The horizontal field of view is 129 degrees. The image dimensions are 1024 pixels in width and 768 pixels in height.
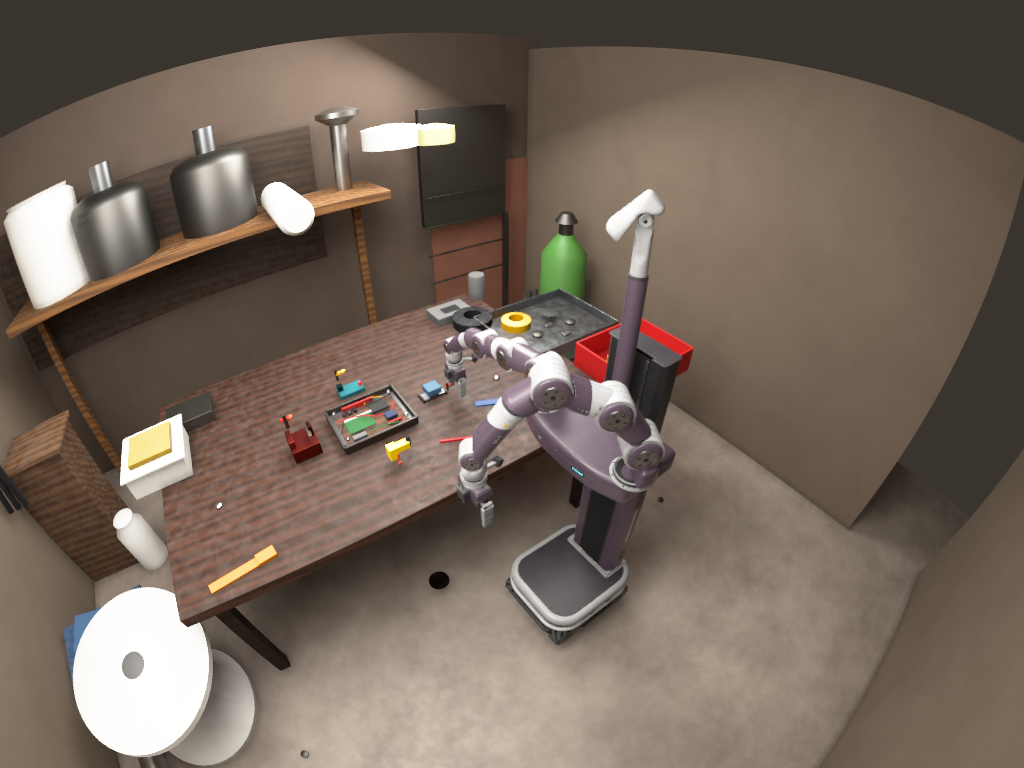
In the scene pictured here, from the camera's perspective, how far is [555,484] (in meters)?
2.532

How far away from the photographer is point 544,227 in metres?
3.540

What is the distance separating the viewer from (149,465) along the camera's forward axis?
1412 millimetres

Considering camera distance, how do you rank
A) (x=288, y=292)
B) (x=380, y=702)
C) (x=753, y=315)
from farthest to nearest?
(x=288, y=292) > (x=753, y=315) > (x=380, y=702)

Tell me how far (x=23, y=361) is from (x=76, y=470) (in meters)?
1.039

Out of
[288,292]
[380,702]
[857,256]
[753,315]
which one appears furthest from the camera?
[288,292]

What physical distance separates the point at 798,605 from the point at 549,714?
136.2 centimetres

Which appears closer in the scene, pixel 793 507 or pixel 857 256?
pixel 857 256

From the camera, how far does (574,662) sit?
170.5 cm

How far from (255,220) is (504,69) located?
2107 millimetres

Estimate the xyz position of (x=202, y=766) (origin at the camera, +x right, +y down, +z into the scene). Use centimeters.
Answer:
(-132.4, 163.6, 112.3)

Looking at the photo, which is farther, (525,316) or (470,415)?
(525,316)

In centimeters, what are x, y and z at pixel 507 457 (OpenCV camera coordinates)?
(-1.7, 27.6, 169.6)

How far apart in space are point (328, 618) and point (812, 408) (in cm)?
274.9

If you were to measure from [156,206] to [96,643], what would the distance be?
227.3 cm

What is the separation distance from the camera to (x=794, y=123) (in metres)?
1.659

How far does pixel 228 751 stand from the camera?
1.196 metres

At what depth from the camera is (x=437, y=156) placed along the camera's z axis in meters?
2.803

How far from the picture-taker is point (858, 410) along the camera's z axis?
1924mm

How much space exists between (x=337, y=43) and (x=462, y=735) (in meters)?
3.636

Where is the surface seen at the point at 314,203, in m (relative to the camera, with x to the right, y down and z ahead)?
(-1.080, -0.987, 2.196)

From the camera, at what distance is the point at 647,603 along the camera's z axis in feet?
6.309

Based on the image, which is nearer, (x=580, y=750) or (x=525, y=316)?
(x=580, y=750)
